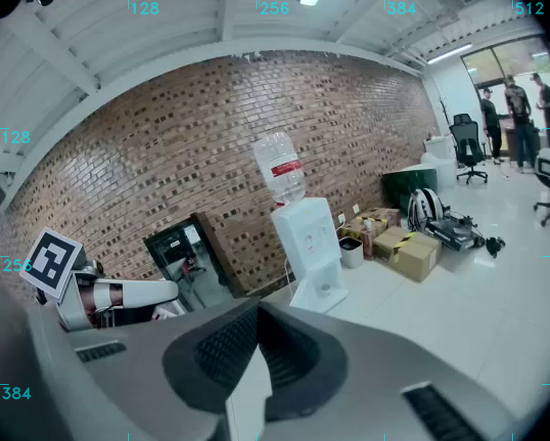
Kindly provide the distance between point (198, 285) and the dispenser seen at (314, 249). Just about 77.3 cm.
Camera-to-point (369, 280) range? Around 116.2 cm.
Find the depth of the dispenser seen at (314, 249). The dispenser seen at (314, 249) sits about 95.2 cm away.
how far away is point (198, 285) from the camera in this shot Around 86.3 cm.
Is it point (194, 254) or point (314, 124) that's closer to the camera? Point (194, 254) is closer to the camera.
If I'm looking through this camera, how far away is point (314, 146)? Estimated at 145.0 cm.
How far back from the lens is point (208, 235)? Its depth is about 87.0 cm.
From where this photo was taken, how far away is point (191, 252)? About 82.3 cm.
